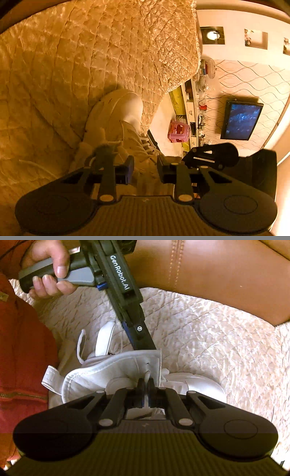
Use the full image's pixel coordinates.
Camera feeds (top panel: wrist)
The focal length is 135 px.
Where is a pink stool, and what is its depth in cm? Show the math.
Position in the image: (178, 131)
Opposite edges: (176, 142), (180, 122)
Span in pixels = √((180 − 176)² + (142 − 122)²) = 20 px
Real span ≈ 31.4 cm
Depth = focal length × real span ÷ span in pixels = 135 × 31.4 ÷ 20 = 211.9 cm
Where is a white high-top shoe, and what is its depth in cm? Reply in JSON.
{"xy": [116, 116], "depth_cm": 25.2}
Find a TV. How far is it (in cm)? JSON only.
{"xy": [241, 120], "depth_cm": 194.8}
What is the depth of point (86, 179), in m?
0.070
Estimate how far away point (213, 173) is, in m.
0.079
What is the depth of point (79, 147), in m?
0.232
